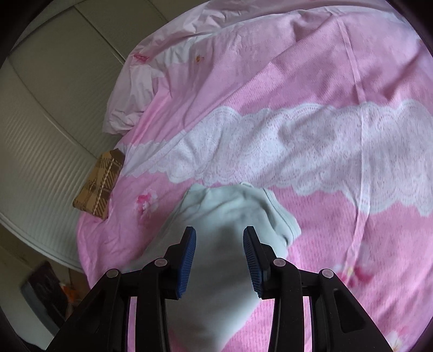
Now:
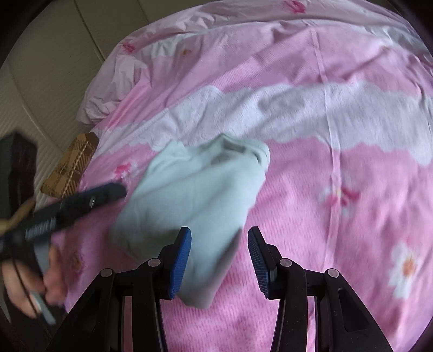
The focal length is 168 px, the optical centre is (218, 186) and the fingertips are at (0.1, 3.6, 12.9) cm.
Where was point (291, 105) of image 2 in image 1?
[319, 136]
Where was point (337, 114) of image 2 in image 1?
[375, 152]
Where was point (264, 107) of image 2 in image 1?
[286, 138]
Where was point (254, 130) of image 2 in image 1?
[274, 168]
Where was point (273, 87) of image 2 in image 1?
[297, 109]
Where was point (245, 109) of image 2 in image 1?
[263, 140]
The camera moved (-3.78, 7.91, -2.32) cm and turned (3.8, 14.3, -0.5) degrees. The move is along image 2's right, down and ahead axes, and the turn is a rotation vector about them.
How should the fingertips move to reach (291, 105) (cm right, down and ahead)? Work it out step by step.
Match in image 1: (319, 136)
Lens distortion: too large to triangulate
Depth by eye ≈ 21.7 cm
Right of the camera ≈ 11.2 cm
Down from the camera ≈ -12.4 cm
Offset = (right, down, depth) - fingertips = (11.2, -12.4, 21.7) - (0.1, 3.6, 12.9) = (11.1, -16.0, 8.8) cm
Between the fingers? no
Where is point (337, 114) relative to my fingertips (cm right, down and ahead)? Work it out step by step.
Match in image 1: (375, 152)
Lens distortion: too large to triangulate
Depth by eye ≈ 18.2 cm
Right of the camera ≈ 17.3 cm
Down from the camera ≈ -10.4 cm
Offset = (right, down, depth) - fingertips = (17.3, -10.4, 18.2) - (0.1, 3.6, 12.9) = (17.2, -14.0, 5.3) cm
Between the fingers? no
